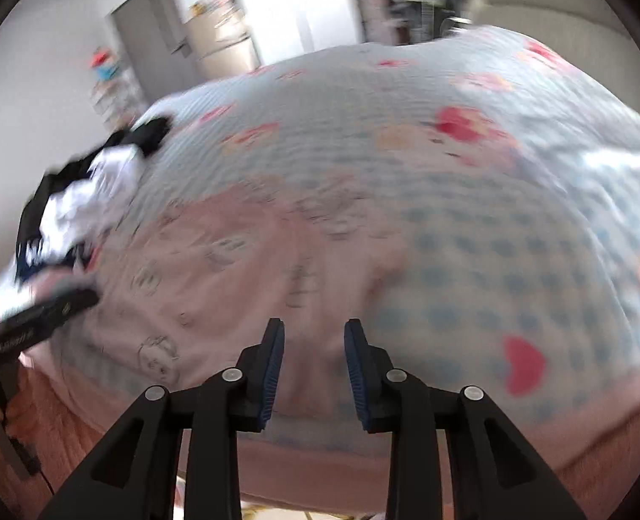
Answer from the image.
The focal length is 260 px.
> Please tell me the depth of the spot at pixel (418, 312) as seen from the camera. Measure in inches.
It's 5.5 inches away.
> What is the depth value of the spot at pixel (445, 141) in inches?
Maybe 10.8 inches.
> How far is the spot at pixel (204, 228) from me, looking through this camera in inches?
About 8.5 inches from the camera.
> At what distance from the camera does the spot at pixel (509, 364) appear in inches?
I'd estimate 4.2 inches.
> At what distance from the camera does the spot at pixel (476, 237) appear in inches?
Roughly 6.4 inches.
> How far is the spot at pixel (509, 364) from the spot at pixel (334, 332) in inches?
Around 4.1 inches, point to point.
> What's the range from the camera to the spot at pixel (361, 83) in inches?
Roughly 20.0 inches.
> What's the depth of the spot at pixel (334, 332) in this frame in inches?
Roughly 5.7 inches.
